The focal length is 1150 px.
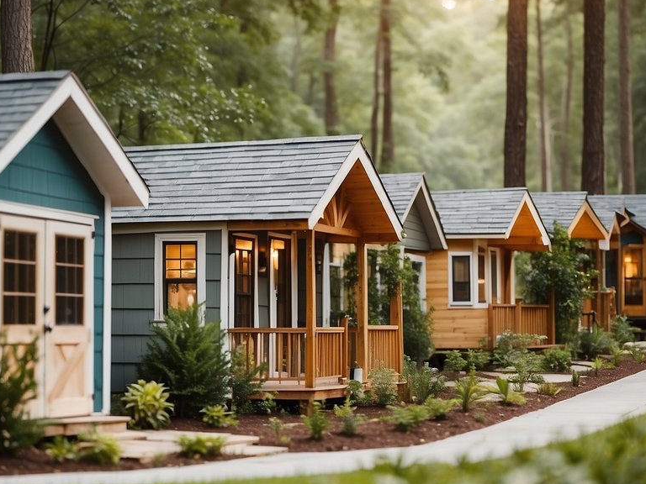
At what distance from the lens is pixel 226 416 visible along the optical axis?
1566 centimetres

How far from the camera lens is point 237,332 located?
17244mm

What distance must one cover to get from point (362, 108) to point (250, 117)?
27.9 m

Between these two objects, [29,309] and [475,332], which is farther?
[475,332]

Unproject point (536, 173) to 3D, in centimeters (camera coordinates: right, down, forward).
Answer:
(1335, -429, 7296)

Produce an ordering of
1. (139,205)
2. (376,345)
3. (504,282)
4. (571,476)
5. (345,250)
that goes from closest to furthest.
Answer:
(571,476), (139,205), (376,345), (345,250), (504,282)

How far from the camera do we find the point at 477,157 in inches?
2801

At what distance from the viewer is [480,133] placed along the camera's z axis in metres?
74.3

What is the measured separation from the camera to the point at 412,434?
13930 mm

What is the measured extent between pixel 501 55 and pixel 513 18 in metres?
41.1

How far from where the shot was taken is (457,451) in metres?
11.9

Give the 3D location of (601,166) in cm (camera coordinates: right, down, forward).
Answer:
(885, -239, 3708)

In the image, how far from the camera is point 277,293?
65.0ft

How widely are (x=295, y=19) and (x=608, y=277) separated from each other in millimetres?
23359

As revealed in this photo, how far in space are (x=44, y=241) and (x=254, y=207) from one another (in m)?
4.39

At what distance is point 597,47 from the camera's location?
35.0 meters

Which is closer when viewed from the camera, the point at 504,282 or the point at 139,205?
the point at 139,205

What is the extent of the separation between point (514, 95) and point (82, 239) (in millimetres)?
21167

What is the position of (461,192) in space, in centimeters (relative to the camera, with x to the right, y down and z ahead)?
(343, -122, 2880)

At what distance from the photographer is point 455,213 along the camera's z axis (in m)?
27.3

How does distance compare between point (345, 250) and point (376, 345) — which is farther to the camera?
point (345, 250)

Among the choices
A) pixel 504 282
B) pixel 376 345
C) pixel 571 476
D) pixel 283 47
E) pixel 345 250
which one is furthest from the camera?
pixel 283 47

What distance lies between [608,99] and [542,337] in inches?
1470
